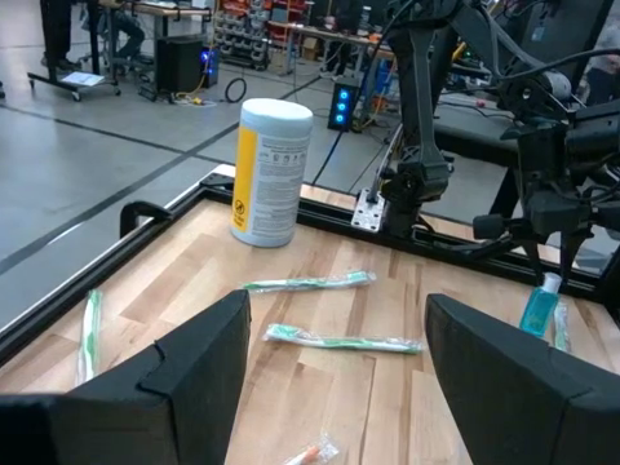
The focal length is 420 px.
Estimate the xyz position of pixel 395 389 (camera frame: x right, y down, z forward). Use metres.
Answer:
(0.096, 0.176, 0.467)

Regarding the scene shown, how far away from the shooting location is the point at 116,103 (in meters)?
4.028

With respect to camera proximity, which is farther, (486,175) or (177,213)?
(486,175)

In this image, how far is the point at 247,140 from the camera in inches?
23.78

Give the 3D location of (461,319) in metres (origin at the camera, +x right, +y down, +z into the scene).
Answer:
(0.032, 0.018, 0.089)

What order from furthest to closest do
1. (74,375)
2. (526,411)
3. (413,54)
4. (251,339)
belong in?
1. (413,54)
2. (251,339)
3. (74,375)
4. (526,411)

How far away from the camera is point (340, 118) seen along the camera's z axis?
4.443 meters

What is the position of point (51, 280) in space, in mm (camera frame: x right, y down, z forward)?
(-1120, 209, 1768)

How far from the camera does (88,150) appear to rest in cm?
299.3

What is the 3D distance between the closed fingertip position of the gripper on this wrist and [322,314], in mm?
456

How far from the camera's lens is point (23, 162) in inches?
105.63

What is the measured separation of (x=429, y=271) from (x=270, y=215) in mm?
278

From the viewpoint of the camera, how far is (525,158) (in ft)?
1.766

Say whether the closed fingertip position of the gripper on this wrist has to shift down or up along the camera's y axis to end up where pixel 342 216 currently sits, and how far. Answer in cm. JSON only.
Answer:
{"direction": "up", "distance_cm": 5.1}

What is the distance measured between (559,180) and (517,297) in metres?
0.234

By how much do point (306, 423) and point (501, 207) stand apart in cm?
123.0

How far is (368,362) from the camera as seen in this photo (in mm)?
496

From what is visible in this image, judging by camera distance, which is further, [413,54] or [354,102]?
[354,102]

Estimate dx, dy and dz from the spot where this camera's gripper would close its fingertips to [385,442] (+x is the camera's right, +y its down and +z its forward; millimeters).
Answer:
(66, 185, 297)

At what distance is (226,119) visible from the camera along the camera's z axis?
418.1cm

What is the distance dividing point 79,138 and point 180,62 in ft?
5.328

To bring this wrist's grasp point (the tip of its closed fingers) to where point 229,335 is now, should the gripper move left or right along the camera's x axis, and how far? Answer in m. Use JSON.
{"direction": "left", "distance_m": 0.024}

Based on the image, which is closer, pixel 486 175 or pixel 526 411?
pixel 526 411

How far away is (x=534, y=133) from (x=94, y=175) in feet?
9.053

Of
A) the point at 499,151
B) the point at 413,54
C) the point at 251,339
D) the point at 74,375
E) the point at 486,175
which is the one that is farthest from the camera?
the point at 486,175

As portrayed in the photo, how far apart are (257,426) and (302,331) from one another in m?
0.144

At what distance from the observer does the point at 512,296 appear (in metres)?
0.678
